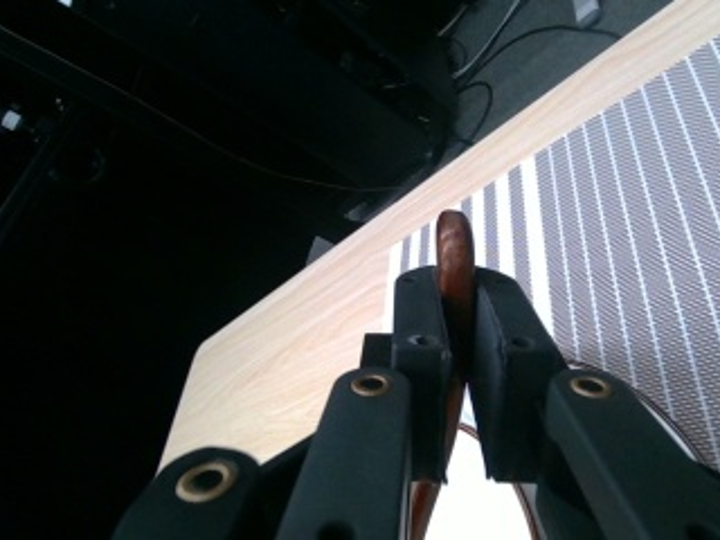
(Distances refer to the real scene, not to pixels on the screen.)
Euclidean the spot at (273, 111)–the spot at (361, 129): 0.9 ft
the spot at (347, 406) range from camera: 0.2 ft
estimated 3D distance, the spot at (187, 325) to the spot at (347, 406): 4.7 ft
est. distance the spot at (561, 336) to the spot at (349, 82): 4.3 ft
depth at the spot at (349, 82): 4.7 ft
